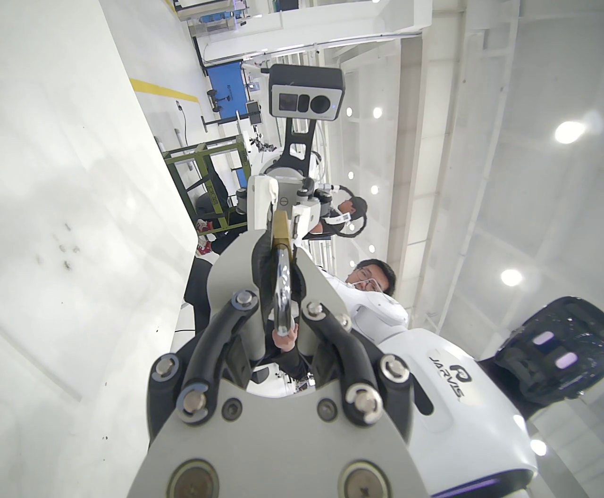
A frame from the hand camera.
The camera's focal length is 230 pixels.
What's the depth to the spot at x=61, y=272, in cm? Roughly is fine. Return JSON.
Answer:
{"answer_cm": 23}
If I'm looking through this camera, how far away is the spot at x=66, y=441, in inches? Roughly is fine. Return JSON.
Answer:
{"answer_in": 7}
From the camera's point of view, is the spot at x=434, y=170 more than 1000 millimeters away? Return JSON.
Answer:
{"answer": true}
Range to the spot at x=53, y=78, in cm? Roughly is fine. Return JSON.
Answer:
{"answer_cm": 25}
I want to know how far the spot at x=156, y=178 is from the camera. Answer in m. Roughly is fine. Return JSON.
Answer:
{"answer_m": 0.51}
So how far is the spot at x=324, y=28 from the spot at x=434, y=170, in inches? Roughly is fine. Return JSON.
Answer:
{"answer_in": 118}
